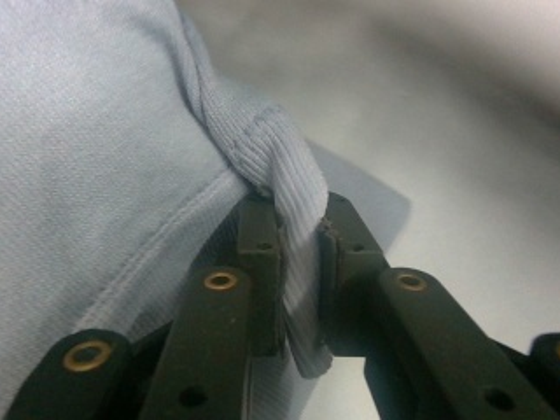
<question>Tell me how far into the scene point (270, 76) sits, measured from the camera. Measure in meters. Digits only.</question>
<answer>0.163</answer>
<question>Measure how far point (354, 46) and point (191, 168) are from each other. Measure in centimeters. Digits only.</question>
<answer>10.4</answer>
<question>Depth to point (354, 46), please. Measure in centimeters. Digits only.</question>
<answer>17.6</answer>
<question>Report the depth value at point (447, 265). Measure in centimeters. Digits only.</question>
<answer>14.4</answer>
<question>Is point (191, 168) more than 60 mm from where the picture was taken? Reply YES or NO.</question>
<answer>YES</answer>
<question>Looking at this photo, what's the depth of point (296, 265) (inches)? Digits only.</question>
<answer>3.7</answer>
